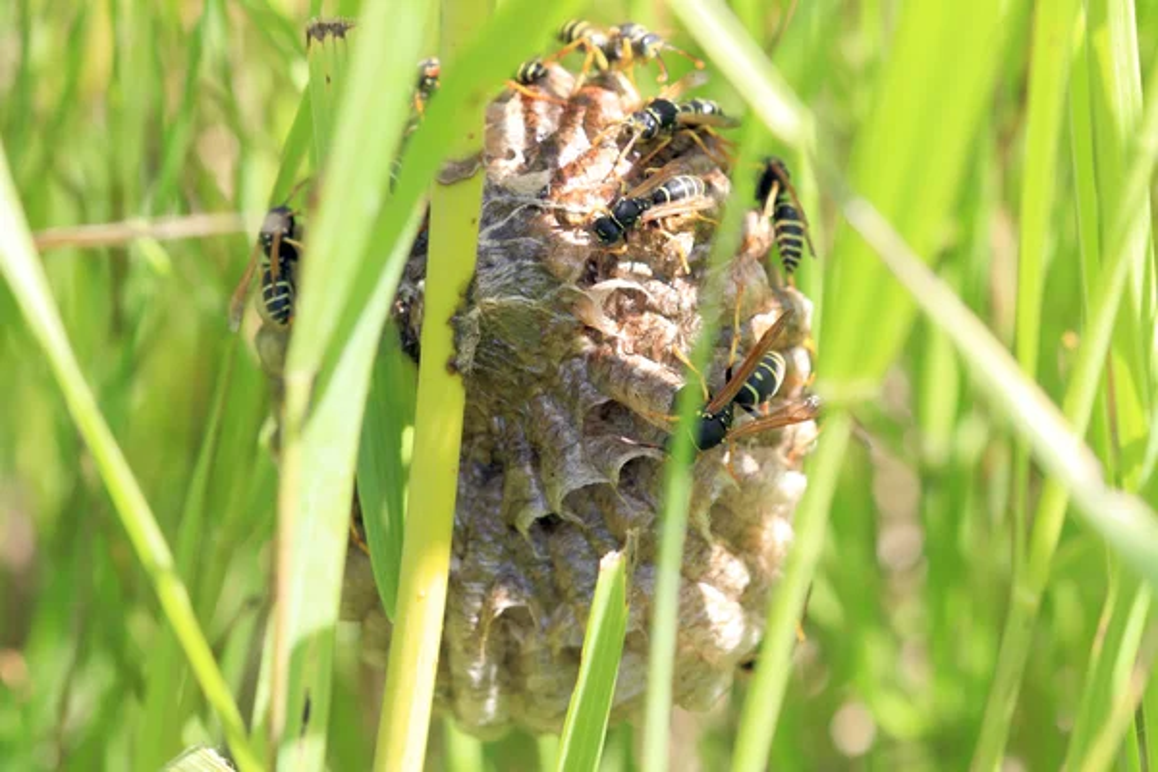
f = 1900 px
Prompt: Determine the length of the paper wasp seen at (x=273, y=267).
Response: 18 mm.

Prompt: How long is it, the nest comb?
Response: 71 mm.

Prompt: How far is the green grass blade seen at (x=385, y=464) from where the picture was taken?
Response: 189 mm.

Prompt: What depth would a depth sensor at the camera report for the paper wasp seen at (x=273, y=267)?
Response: 211 mm.

